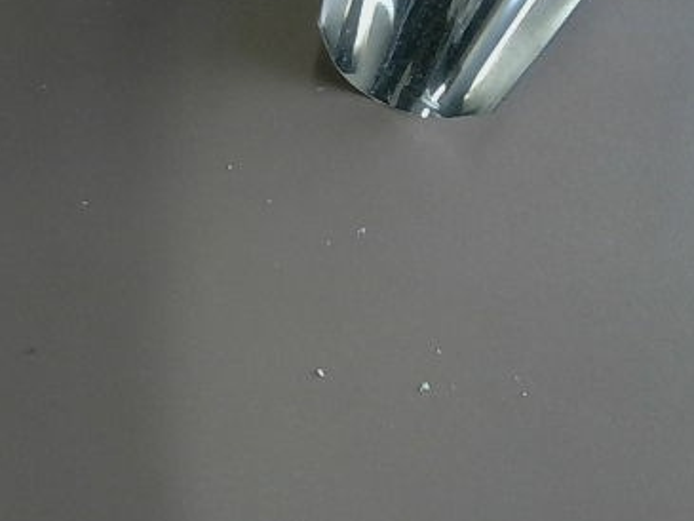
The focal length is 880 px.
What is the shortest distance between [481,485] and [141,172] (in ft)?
0.566

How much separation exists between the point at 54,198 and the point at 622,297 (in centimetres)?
21.2

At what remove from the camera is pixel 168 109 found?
0.311 metres

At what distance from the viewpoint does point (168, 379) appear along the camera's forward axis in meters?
0.326

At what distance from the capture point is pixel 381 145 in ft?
1.045

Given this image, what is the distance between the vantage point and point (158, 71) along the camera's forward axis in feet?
1.014

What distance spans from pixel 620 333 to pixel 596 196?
0.053 m

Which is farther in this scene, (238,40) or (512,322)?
(512,322)

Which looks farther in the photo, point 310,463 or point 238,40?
point 310,463

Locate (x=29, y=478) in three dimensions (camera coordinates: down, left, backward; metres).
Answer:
(0.080, 0.117, -0.327)

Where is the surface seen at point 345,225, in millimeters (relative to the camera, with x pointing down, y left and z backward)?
(-13, 1, -322)

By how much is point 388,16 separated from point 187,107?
0.079m

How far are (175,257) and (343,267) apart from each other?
61mm

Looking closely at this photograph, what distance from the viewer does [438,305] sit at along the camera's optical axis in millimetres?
329

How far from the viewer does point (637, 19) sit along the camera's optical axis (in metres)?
0.318

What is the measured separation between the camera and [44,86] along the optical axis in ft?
1.007

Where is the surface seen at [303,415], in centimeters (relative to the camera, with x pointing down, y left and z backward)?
(5.7, 1.6, -33.1)

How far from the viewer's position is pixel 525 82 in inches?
12.55

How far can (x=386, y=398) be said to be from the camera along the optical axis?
1.091 feet

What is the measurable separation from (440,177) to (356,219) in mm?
34

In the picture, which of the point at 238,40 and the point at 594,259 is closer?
the point at 238,40
